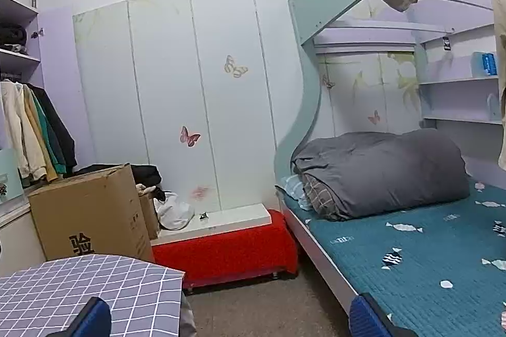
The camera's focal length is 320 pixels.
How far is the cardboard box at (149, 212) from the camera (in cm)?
180.1
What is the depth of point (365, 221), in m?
1.33
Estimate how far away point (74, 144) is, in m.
1.77
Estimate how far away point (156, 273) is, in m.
0.55
